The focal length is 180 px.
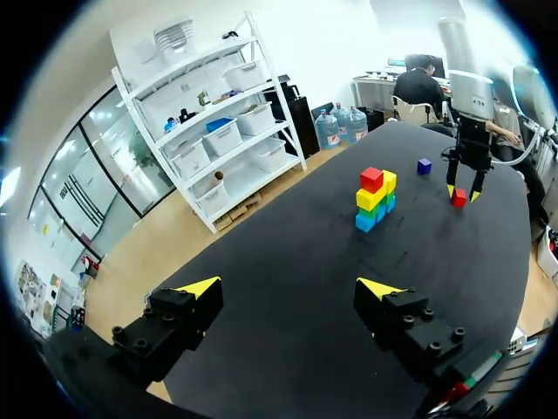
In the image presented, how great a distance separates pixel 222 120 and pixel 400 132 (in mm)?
1408

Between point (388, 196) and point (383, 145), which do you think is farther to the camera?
point (383, 145)

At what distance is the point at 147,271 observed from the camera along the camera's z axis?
4.941 ft

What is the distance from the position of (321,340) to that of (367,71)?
3284 millimetres

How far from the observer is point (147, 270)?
1.510 m

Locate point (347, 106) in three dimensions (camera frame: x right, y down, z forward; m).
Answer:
(0.900, -1.592, 2.312)

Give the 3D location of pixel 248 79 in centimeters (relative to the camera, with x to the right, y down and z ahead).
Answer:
(-29.8, -103.8, 113.2)

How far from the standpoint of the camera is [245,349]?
9.62 inches

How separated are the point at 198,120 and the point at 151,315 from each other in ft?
4.773

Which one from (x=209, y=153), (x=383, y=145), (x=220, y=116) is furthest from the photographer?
(x=220, y=116)

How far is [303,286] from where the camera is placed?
305 mm

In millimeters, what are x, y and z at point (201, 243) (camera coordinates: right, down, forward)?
(-797, 285, 1570)

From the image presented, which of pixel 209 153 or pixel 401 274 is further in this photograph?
pixel 209 153

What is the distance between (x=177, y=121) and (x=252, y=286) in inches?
58.30

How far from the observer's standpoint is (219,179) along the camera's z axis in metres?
1.408

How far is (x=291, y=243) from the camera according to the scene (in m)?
0.381

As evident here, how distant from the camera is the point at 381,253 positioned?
299mm

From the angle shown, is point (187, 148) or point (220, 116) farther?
point (220, 116)

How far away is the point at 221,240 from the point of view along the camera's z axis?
0.447m

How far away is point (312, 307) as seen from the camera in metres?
0.273

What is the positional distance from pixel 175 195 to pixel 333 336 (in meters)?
2.936

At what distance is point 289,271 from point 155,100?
182.5 cm

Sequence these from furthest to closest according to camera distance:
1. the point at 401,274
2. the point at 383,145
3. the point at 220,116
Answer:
the point at 220,116, the point at 383,145, the point at 401,274
